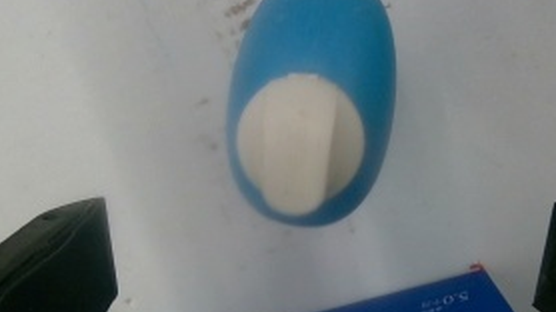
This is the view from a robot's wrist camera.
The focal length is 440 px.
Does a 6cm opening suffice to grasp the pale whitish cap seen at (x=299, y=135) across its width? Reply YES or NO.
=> YES
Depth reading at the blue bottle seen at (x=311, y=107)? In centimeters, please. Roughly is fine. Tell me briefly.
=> 11cm, roughly.
